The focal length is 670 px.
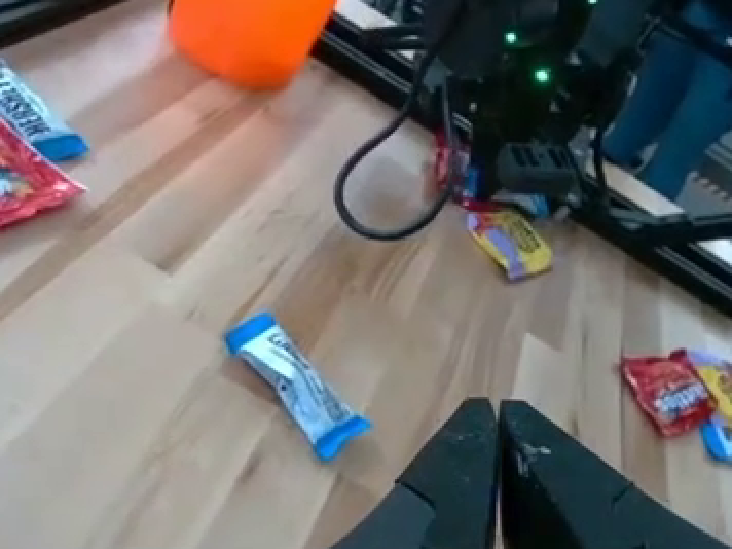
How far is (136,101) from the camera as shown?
0.498 metres

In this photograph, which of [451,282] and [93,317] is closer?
[93,317]

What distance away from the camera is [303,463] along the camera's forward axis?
34.7 cm

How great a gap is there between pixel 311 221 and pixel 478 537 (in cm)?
43.3

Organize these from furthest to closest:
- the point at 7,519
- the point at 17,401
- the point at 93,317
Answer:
the point at 93,317 > the point at 17,401 > the point at 7,519

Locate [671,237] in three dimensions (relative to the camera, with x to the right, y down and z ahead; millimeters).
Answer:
(306, -38, 640)

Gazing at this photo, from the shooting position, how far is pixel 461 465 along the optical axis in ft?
0.250

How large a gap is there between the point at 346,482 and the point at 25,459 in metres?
0.147

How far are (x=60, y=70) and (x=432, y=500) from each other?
49.5 cm

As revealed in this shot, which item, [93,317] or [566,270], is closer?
[93,317]

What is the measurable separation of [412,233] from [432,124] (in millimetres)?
176

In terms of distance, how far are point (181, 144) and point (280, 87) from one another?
141mm

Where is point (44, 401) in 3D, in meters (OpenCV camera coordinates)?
(-0.146, 0.059, 0.317)

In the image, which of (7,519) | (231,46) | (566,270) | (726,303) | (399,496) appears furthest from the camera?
(726,303)

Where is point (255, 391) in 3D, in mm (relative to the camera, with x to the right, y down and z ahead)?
(-58, 64, 366)

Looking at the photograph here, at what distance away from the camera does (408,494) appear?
7.0 cm

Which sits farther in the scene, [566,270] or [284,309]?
[566,270]

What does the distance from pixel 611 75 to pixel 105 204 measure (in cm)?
40.7

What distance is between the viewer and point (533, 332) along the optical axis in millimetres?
504

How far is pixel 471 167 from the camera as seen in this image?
553mm

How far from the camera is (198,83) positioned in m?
0.545

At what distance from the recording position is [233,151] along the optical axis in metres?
0.504

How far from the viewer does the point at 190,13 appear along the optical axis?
0.539 meters
